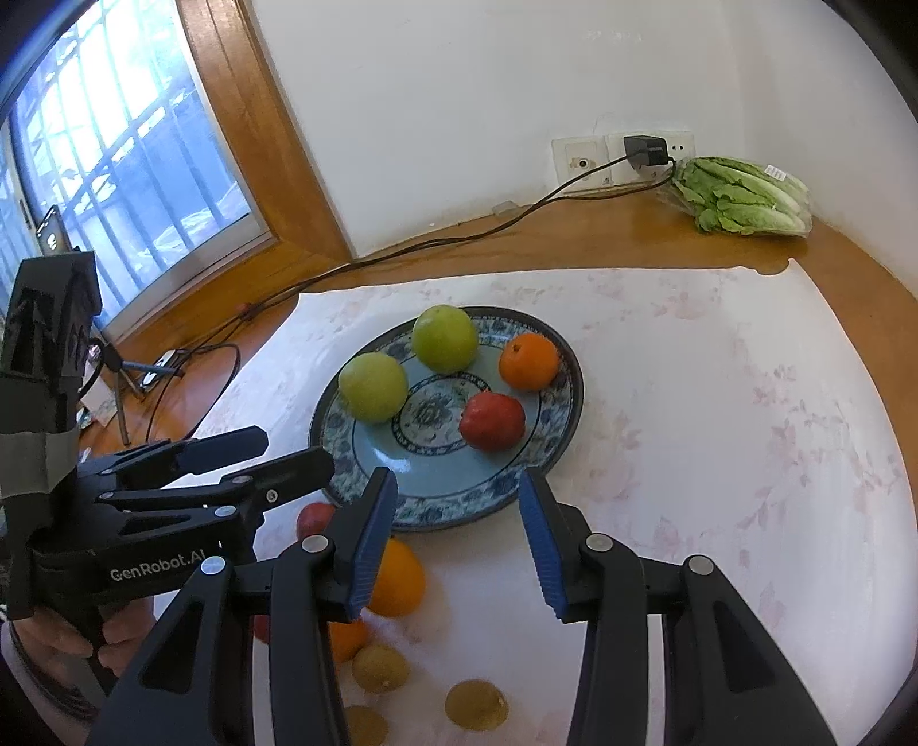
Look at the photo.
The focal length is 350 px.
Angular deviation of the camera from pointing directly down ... 50 deg
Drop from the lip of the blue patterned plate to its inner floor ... 15 mm
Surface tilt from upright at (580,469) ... 90 deg
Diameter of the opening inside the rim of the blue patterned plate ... 164 mm
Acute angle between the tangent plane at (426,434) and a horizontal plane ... 1 deg
